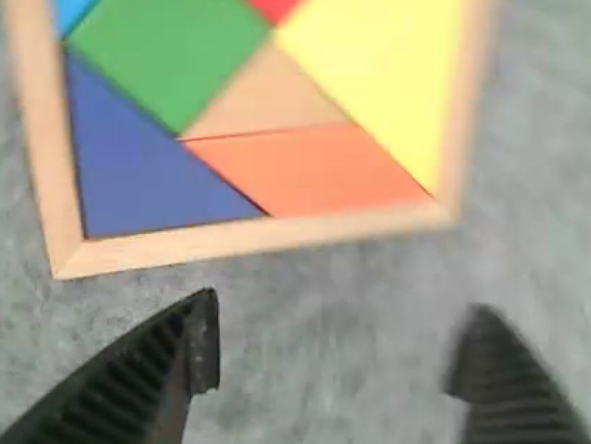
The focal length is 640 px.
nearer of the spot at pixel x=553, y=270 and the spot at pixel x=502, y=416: spot at pixel x=502, y=416
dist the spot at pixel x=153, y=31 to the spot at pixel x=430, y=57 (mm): 85
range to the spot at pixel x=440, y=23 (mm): 195
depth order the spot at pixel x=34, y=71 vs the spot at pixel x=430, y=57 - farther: spot at pixel x=430, y=57
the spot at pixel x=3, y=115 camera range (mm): 162
